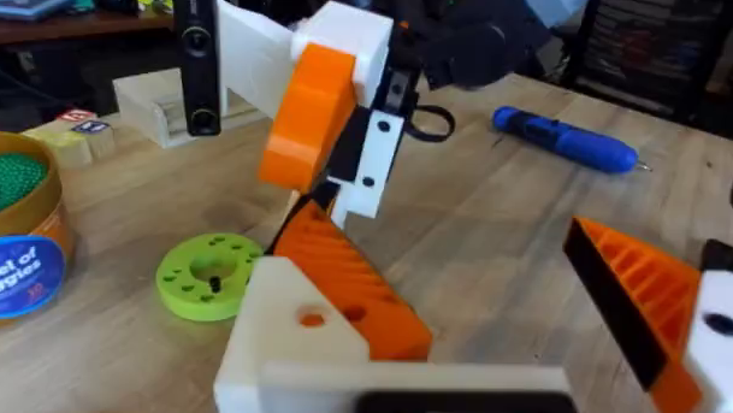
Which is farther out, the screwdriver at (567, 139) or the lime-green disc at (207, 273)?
The screwdriver.
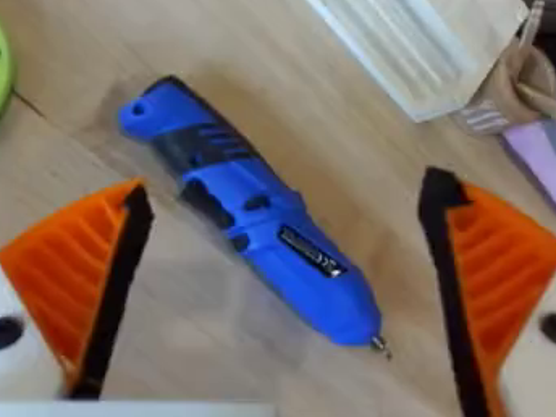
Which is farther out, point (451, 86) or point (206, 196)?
Point (451, 86).
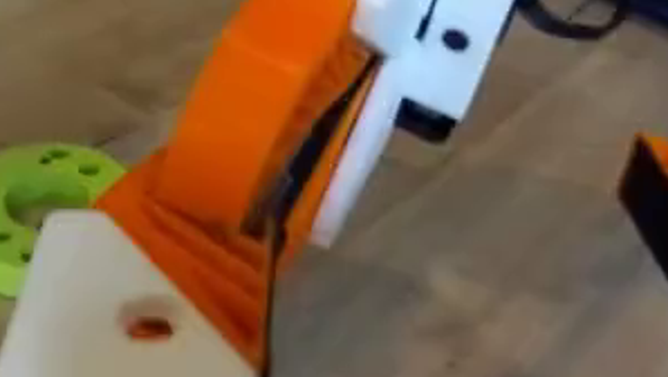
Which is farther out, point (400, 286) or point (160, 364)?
Point (400, 286).
